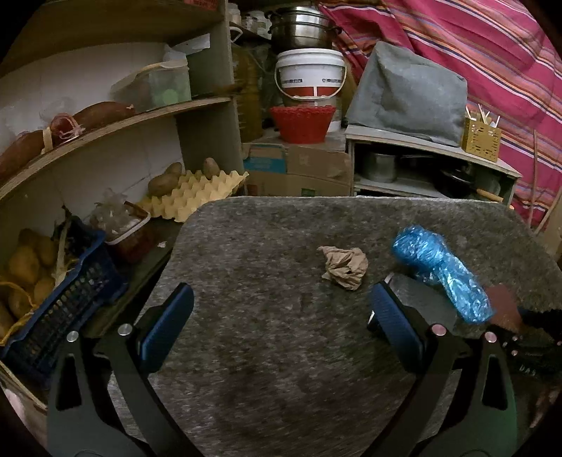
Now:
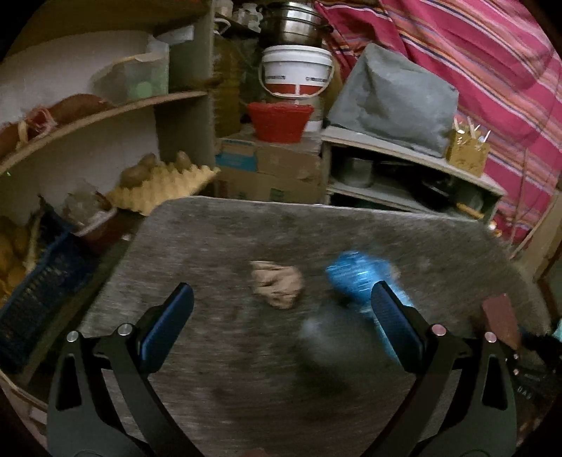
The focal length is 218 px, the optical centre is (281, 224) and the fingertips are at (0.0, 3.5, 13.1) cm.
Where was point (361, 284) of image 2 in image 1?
[428, 252]
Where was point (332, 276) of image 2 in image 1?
[399, 250]
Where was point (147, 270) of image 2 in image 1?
[201, 269]
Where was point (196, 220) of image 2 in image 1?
[245, 217]
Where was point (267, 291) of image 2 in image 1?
[340, 273]
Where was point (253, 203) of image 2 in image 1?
[298, 198]
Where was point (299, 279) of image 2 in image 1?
[365, 259]
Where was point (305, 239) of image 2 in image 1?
[356, 227]
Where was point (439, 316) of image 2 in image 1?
[482, 287]
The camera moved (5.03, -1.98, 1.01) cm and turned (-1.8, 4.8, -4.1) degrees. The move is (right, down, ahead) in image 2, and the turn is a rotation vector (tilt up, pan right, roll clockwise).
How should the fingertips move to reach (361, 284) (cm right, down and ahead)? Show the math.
In image 1: (428, 252)
Lens distortion: too large to triangulate
Depth by eye ~ 17.2 cm
Right of the camera ~ 6.9 cm
Down from the camera ~ 5.1 cm
Offset = (right, down, depth) - fingertips = (6.9, 5.1, 17.2) - (0.0, 3.5, 13.1) = (6.9, 1.6, 4.1) cm
Between the fingers? no
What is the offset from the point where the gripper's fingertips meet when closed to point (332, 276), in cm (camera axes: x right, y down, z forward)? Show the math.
In image 1: (399, 250)
Lens distortion: too large to triangulate
Depth by eye ~ 18.9 cm
Right of the camera ~ 4.6 cm
Down from the camera ~ 4.8 cm
Offset = (right, down, depth) - fingertips = (4.6, 4.8, 18.9) - (0.0, 3.5, 13.1) = (4.6, 1.3, 5.8) cm
Between the fingers? no
